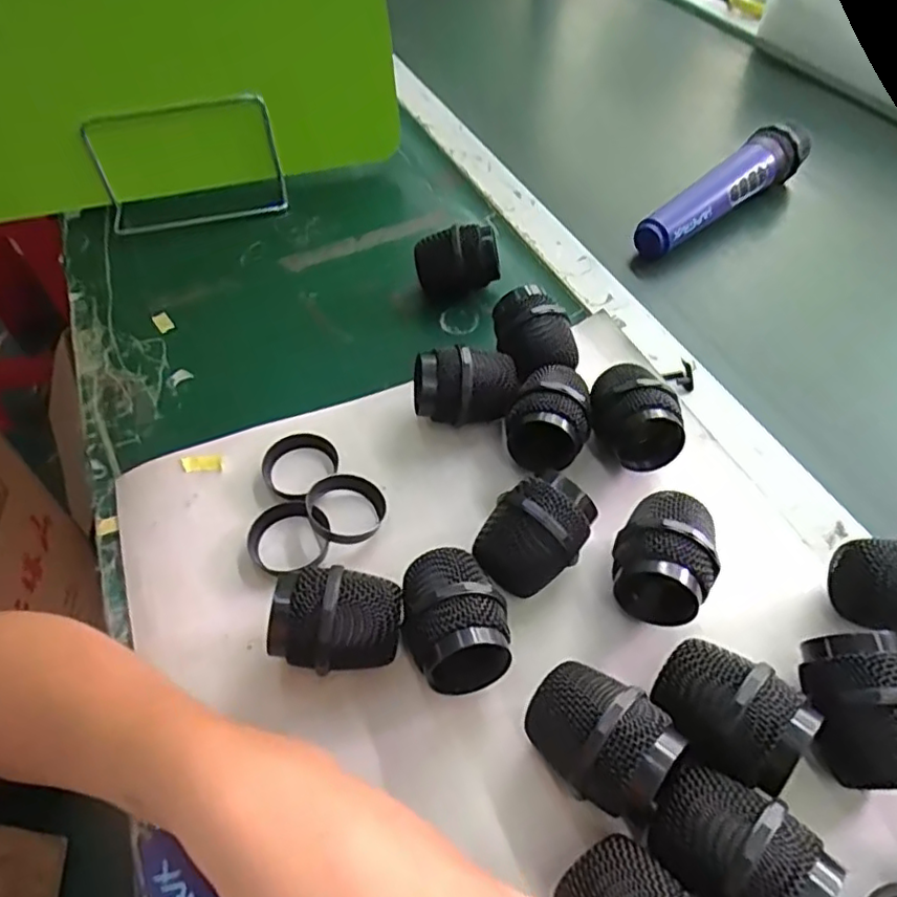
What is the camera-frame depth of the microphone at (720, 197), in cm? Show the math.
Edge pixels: (640, 258), (803, 130)
Real size across the view ≈ 17.2 cm
Size in the image = √((803 − 640)² + (258 − 130)²) = 207 px
Focal length ≈ 650 px
Distance = focal length × real size ÷ size in the image = 650 × 17.2 ÷ 207 = 54.0 cm
